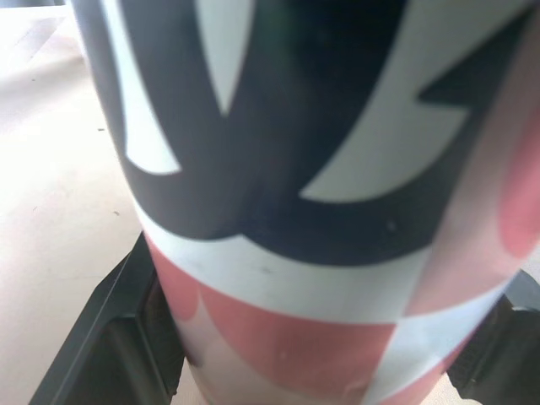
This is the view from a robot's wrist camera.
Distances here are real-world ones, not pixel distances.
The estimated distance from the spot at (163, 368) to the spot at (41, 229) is 126 millimeters.
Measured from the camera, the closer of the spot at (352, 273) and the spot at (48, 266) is the spot at (352, 273).
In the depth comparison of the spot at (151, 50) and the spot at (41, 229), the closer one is the spot at (151, 50).
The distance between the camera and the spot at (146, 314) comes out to 58 millimeters.
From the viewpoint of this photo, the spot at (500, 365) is 60 millimeters away.
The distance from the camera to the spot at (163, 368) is 63 millimeters.
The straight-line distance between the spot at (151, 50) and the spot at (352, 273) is 40 millimeters.
